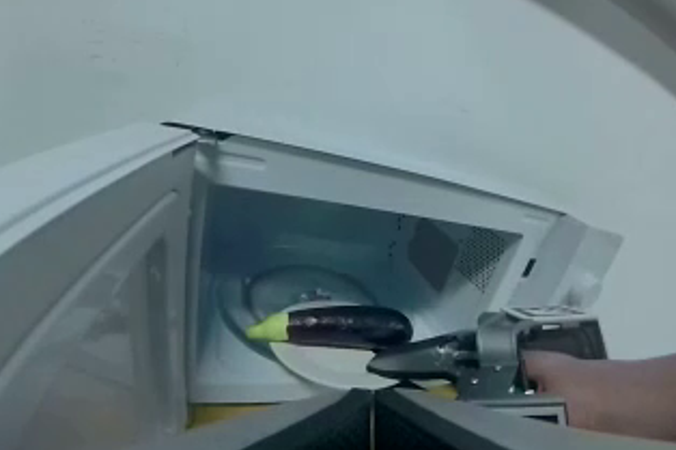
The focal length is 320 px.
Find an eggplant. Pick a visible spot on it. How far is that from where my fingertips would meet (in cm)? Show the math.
Where the fingertips would meet: at (395, 384), depth ≈ 11.0 cm
Eggplant: at (343, 326), depth ≈ 31.0 cm
Ahead = object depth - fingertip depth = 31.0 - 11.0 = 20.0 cm
Right of the fingertips ≈ -3.7 cm
Down from the fingertips ≈ 3.6 cm
Straight-line distance = √(ahead² + right² + down²) = √(20.0² + (-3.7)² + 3.6²) = 20.7 cm
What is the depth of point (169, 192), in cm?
12.9
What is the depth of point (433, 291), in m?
0.43
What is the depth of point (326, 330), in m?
0.31
